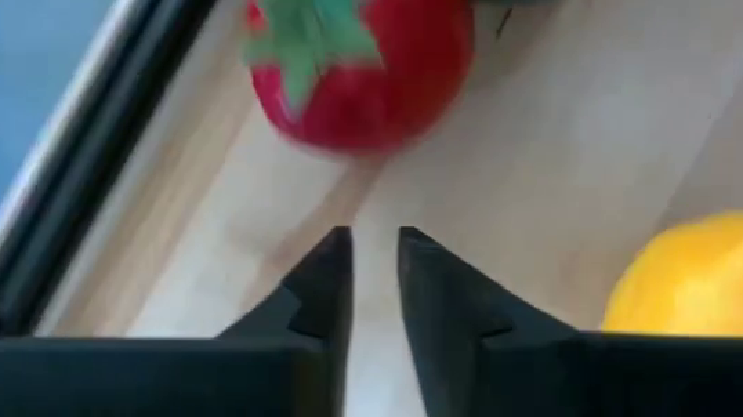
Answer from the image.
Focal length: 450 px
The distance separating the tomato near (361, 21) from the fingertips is 5.6 cm.
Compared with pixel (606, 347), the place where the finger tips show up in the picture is higher.
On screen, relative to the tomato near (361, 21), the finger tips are lower.
